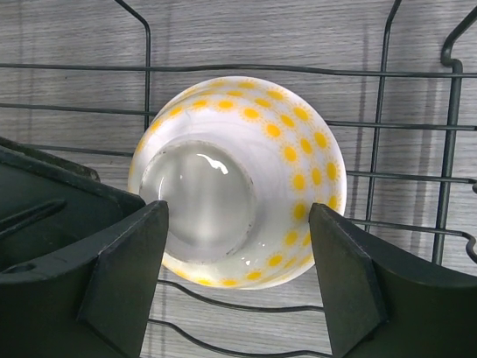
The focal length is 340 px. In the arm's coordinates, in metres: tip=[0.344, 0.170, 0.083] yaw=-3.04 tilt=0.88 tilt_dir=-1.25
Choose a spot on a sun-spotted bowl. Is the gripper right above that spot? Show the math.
Sun-spotted bowl: at (238, 154)
Going straight down, the gripper lands at: (234, 212)
Offset right in the image ≈ 0.005 m
Offset up in the image ≈ 0.025 m
Image right, in the arm's axes = (cos(yaw), sin(yaw)) = (cos(-3.04), sin(-3.04)) = (-0.995, -0.101)
Image up, in the arm's axes = (-sin(yaw), cos(yaw)) = (0.101, -0.995)
Move = offset right · image right + offset up · image up = 0.005 · (-0.995, -0.101) + 0.025 · (0.101, -0.995) = (-0.002, -0.025) m
Goal = tip + move = (0.344, 0.170) + (-0.002, -0.025) = (0.342, 0.145) m
Distance to move = √((-0.002)² + (-0.025)²) = 0.025 m
Lined up (within 0.02 m)? 0.025 ≥ 0.02, so no
